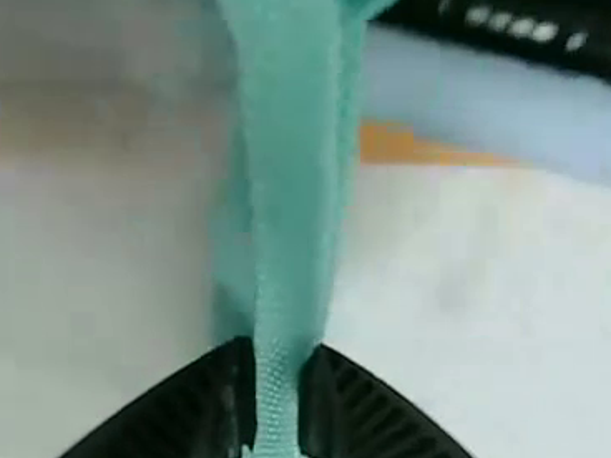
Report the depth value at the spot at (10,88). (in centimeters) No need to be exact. 13 centimeters
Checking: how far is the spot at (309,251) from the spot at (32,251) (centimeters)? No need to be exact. 6 centimeters
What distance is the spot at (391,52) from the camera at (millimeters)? 107 millimeters
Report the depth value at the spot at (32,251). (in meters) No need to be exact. 0.15 meters
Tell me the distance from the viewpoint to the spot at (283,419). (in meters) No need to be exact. 0.14 meters
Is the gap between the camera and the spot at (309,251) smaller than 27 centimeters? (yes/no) Yes
